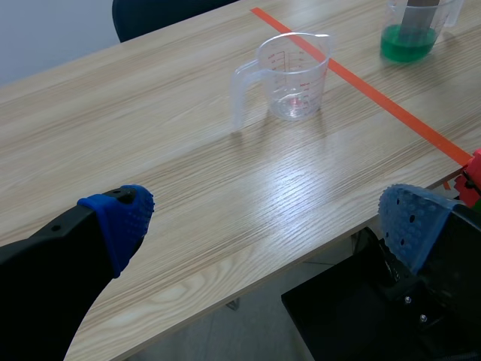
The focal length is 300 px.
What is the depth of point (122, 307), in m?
0.29
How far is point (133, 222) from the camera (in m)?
0.10
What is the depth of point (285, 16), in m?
0.60
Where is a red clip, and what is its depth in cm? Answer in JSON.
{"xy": [468, 182], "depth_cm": 31.5}
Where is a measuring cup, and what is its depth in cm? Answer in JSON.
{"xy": [291, 75], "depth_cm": 33.9}
